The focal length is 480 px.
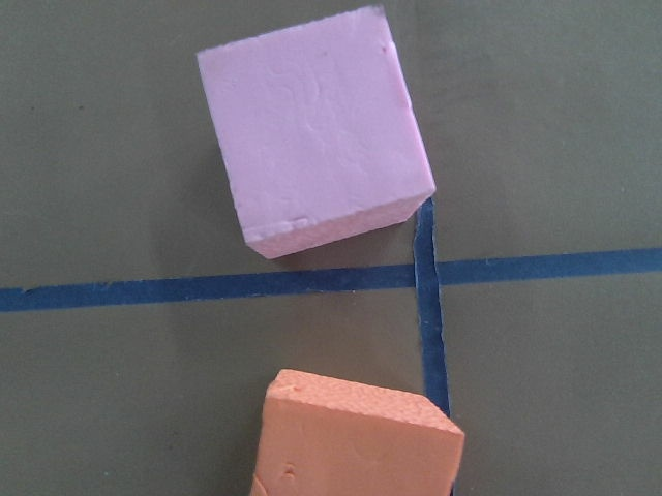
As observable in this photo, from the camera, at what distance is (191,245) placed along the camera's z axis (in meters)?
0.201

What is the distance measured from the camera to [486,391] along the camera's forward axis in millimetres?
195

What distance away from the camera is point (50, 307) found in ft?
0.649

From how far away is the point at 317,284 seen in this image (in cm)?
20.0

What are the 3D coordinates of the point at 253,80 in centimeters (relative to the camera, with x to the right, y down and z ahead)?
(-2.4, -5.2, 14.7)

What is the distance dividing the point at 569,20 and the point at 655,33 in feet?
0.129

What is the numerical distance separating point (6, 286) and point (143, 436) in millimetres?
84

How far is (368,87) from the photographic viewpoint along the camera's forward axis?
14.7cm

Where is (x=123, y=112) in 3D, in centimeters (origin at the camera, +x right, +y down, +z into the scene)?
(-9.0, -6.0, 20.7)

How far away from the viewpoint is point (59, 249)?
200 mm

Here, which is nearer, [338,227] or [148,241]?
[338,227]

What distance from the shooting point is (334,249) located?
201 mm

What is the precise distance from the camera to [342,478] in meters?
0.133

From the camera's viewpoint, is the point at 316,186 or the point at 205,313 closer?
the point at 316,186

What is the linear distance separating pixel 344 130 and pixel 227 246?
0.081m

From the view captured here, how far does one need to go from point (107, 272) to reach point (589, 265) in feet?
0.660

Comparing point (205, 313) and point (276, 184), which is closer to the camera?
point (276, 184)

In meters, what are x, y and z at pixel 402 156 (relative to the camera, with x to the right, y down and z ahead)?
(0.021, -0.028, 0.145)

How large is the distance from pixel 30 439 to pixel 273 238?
0.455 feet

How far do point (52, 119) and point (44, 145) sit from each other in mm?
12

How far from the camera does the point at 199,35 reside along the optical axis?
21.2 centimetres
